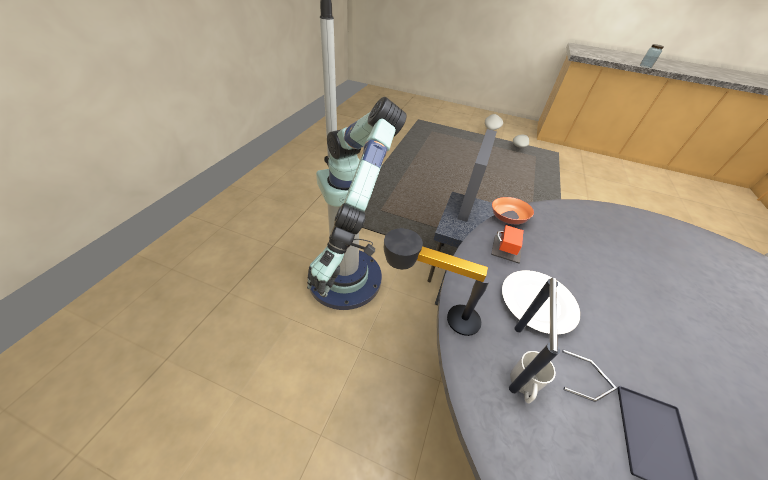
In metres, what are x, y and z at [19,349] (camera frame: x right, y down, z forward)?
(-1.859, 0.558, 1.580)

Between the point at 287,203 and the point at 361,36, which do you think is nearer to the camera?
the point at 287,203

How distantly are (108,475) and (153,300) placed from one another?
867mm

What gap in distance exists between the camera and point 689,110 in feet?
10.161

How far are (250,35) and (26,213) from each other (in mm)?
2172

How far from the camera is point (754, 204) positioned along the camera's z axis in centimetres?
310.6

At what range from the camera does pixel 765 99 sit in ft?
9.359

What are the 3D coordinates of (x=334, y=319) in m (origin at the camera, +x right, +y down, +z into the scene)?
(-0.293, 0.471, 1.837)

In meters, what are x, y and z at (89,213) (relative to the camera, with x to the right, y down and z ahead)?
(-1.947, -0.175, 2.048)

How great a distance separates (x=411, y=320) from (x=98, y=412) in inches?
61.63

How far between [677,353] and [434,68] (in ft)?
13.959

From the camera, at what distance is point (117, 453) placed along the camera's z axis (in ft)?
4.300

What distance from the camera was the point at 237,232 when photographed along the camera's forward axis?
2285mm

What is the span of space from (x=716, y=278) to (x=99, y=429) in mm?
2671

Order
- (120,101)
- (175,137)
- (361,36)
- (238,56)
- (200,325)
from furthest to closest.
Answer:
(361,36) → (238,56) → (175,137) → (120,101) → (200,325)

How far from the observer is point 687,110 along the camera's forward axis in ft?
10.179

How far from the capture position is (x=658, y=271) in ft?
4.062

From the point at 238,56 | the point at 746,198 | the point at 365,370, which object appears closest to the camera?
the point at 365,370

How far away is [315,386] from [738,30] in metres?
4.961

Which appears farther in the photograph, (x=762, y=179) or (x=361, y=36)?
(x=361, y=36)

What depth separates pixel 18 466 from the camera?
125.7 centimetres

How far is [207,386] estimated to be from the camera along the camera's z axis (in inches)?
59.98

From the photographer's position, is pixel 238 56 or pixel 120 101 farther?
pixel 238 56
